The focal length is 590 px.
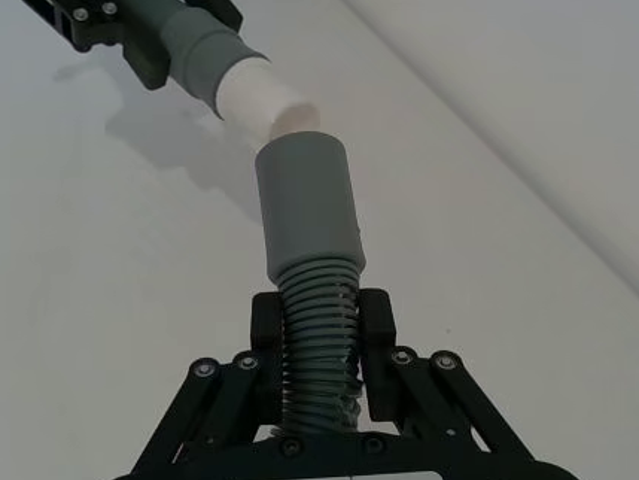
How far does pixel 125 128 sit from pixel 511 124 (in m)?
0.26

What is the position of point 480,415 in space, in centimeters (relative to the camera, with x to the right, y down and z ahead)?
(3.7, 4.0, 13.5)

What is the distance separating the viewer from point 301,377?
5.92 inches

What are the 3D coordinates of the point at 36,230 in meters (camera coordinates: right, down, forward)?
(-0.149, -0.005, 0.302)

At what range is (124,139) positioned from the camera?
1.153ft

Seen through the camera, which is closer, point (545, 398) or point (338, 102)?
point (545, 398)

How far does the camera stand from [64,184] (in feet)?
1.06

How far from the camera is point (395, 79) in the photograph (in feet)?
1.47

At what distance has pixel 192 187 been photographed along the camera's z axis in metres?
0.34

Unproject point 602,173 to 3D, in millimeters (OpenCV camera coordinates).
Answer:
(178, -42, 373)

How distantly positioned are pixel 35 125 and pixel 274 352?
0.27 m

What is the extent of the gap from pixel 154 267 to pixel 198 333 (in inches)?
1.78

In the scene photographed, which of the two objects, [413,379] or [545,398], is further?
[545,398]

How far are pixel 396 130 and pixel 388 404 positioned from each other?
0.29m

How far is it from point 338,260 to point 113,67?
29.1cm

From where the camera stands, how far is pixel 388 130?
40.9 centimetres

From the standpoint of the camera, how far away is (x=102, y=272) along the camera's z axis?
0.964 ft

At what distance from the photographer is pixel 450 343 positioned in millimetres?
311

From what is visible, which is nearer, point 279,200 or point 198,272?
point 279,200

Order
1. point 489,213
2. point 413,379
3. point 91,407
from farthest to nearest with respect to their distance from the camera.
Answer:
point 489,213, point 91,407, point 413,379

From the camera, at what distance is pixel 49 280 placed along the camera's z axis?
28.6 cm

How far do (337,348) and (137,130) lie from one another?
0.835 ft

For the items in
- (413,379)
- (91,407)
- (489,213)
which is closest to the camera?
(413,379)
